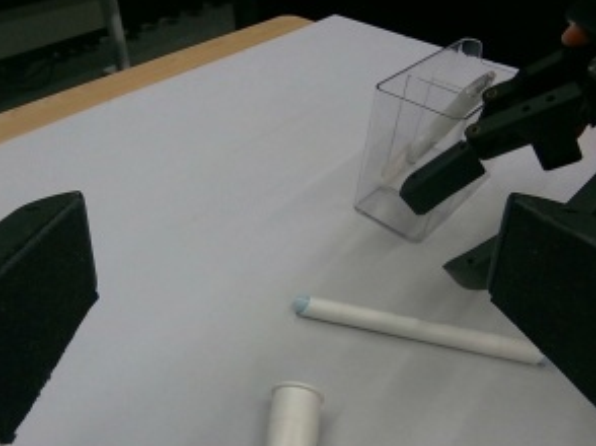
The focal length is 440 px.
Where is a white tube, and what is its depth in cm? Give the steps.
Position in the image: (296, 398)
Endpoints: (268, 426), (316, 431)
Apparent size = √((316 − 268)² + (431 − 426)²) = 48 px
True size ≈ 2.3 cm
Depth = focal length × true size / apparent size = 440 × 2.3 / 48 = 21.1 cm
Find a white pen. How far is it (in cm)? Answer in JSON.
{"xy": [449, 116], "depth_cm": 25.5}
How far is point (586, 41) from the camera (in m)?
0.201
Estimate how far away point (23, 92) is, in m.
1.927
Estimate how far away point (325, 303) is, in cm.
27.2
